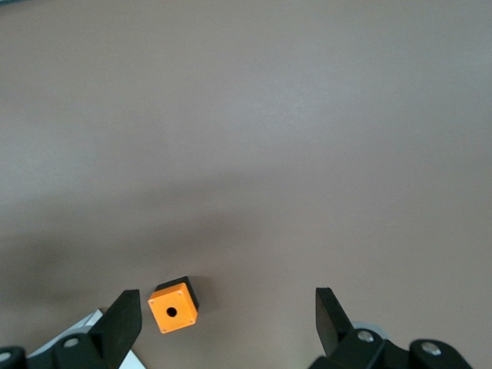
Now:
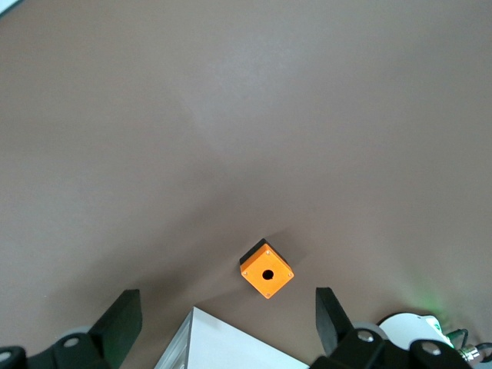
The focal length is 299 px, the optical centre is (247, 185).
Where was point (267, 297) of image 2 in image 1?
[163, 331]
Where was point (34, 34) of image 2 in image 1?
[66, 21]
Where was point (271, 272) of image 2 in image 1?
[175, 311]
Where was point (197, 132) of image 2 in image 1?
[168, 160]
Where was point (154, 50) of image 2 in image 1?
[160, 76]
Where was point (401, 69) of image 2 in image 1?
[368, 184]
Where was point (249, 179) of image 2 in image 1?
[195, 219]
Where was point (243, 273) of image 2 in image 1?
[150, 300]
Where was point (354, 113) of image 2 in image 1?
[312, 203]
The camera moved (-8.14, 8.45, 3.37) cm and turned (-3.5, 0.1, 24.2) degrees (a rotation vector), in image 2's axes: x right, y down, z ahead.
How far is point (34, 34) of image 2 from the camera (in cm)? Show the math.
Same point in image 1: (66, 21)
Lens distortion: small
Without the rotation = (66, 21) rotated by (3.5, -0.1, -24.2) degrees = (4, 90)
Parallax in y = 90 - 34 = 56 px
Pixels from centre = 90 - 185 = -95 px
Depth = (focal length * move down - pixels from centre * move ahead) / parallax = (299 * 8.45 - (-95) * 3.37) / 56 = (2526.55 - (-320.15)) / 56 = 2846.7 / 56 = 50.8 cm
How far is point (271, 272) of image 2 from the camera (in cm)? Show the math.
Same point in image 1: (175, 311)
Lens distortion: small
Without the rotation = (175, 311) rotated by (3.5, -0.1, -24.2) degrees = (229, 308)
Parallax in x = 229 - 271 = -42 px
Pixels from centre = 229 - 247 = -18 px
Depth = (focal length * move right - pixels from centre * move ahead) / parallax = (299 * (-8.14) - (-18) * 3.37) / (-42) = (-2433.86 - (-60.66)) / (-42) = -2373.2 / (-42) = 56.5 cm
